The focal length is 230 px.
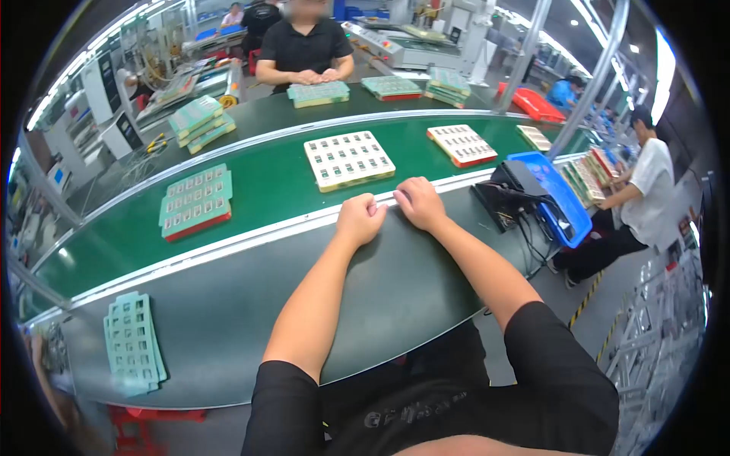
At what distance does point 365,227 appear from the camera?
0.414 meters

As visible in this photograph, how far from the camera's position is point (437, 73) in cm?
81.9

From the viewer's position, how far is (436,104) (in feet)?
2.760

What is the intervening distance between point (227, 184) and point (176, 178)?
192mm

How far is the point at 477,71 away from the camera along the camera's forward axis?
97.8cm

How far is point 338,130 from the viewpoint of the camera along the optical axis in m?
0.696

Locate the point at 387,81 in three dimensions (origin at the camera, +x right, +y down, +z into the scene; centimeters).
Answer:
(11.2, -61.7, 81.4)

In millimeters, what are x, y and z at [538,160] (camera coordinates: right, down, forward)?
(711, -280, 693)

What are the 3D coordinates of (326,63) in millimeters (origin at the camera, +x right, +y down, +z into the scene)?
(-174, -870, 975)

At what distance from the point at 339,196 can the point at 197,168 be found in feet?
1.374

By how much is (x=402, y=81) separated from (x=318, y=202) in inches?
26.56

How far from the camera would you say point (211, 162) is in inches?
21.59

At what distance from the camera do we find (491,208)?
0.558m

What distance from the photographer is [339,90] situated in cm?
73.8

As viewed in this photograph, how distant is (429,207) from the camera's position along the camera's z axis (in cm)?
45.7
